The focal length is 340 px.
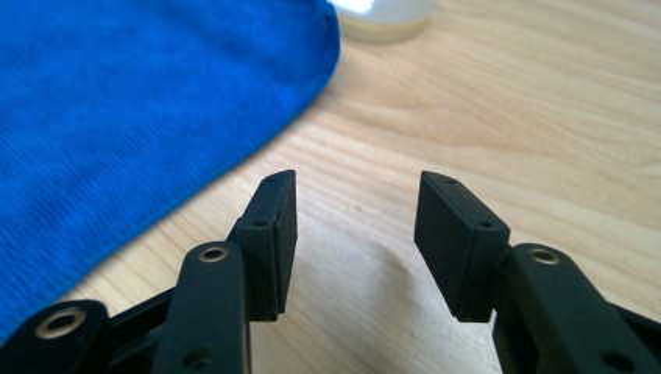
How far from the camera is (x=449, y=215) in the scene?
8.1 centimetres

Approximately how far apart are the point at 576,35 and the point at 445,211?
200mm

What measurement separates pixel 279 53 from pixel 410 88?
0.224 ft

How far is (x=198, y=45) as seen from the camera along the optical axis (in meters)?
0.176

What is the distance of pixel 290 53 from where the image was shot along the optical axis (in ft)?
0.559

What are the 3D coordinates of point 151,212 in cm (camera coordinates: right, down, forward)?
(-6.7, 1.0, 12.7)

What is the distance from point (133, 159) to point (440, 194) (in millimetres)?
119

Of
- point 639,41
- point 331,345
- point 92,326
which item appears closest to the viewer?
point 92,326

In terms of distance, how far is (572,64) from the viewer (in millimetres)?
189

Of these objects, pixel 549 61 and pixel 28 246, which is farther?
pixel 549 61

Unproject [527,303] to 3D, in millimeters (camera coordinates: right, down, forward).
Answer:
(35, 21, 60)

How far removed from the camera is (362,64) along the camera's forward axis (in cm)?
17.8

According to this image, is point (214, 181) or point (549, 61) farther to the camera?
point (549, 61)

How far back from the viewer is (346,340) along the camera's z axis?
0.349 feet

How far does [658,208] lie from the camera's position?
0.139m

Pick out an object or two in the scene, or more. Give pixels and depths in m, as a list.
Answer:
- cloth (133, 100): 0.154 m

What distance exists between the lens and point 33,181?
127 mm

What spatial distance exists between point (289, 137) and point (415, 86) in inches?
2.81
